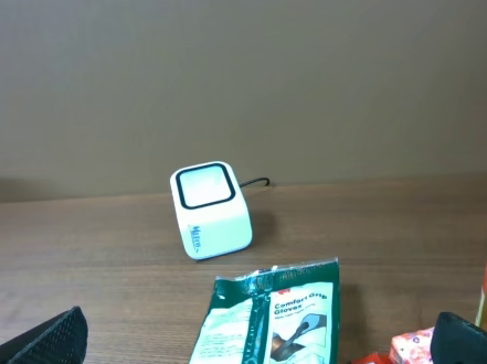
**Question:** Shift needed to aim at the packet at (x=264, y=354), excluding any forward motion? Don't use digits.
**Answer:** Right: zero centimetres / down: sixteen centimetres

**Question:** Tell me if the white scanner is further right than the fingers.
**Answer:** No

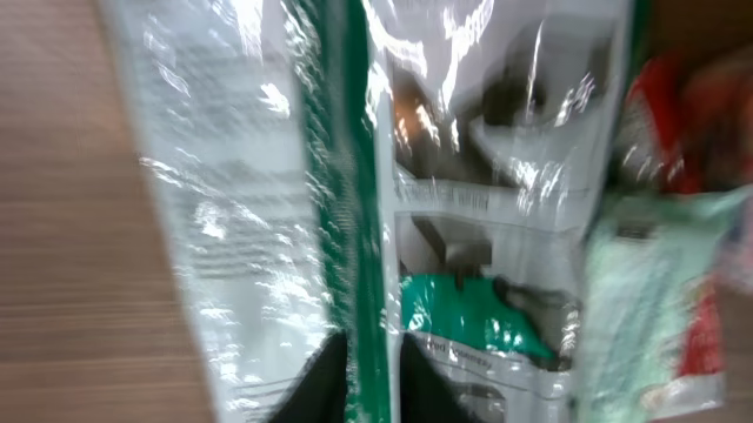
**Question:** Shift needed to aim at the pale green packet, excluding any forward motion? Don't use digits.
**Answer:** Right: eight centimetres / up: two centimetres

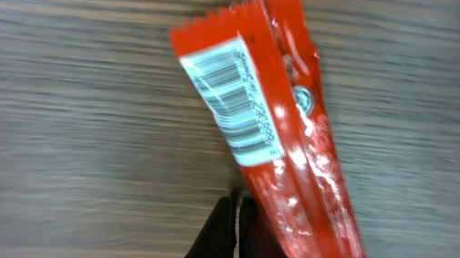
**Question:** Shift needed to aim at the packet at (x=245, y=48), excluding any forward motion? Don't use digits.
**Answer:** Right: zero centimetres / up: five centimetres

